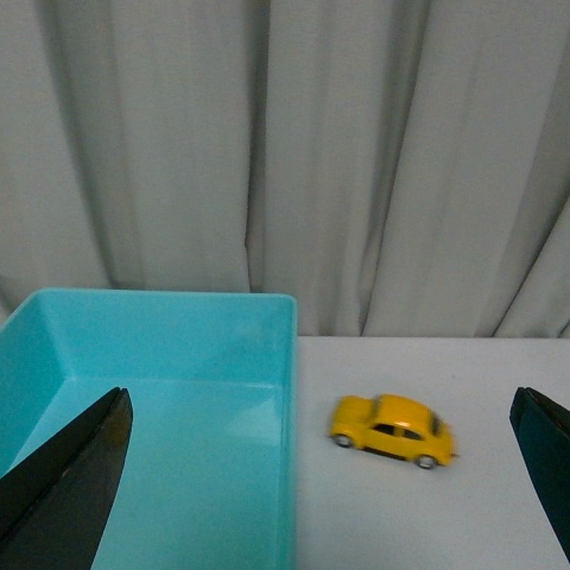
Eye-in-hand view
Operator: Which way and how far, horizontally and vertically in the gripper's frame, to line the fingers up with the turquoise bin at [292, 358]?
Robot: 0.3 in right; 6.1 in down
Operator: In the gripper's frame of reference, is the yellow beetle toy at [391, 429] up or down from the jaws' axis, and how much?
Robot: 9.3 in down
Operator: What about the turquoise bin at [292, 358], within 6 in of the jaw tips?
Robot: nope
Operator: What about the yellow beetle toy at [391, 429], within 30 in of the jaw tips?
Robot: yep
